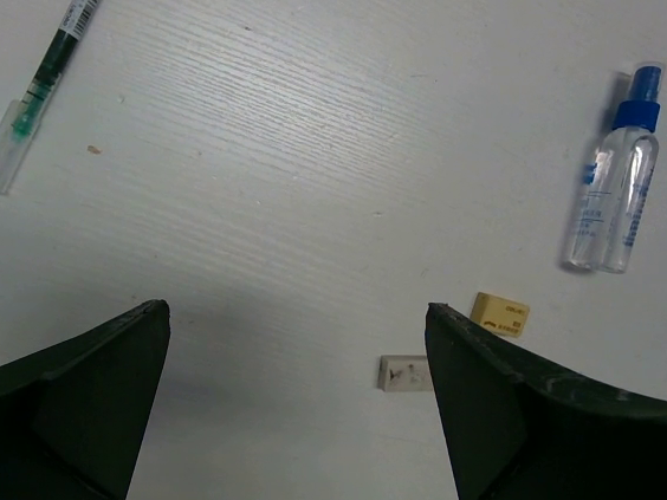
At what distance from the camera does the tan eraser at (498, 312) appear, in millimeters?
That's 297 mm.
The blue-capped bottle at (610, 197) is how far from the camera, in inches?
Its depth is about 11.6 in.
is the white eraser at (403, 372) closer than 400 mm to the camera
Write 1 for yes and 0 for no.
1
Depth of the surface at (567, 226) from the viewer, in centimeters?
The surface at (567, 226) sits about 31.7 cm away.
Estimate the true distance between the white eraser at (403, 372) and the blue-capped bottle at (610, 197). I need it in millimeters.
Around 168 mm.
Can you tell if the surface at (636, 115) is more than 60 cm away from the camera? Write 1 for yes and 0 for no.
0
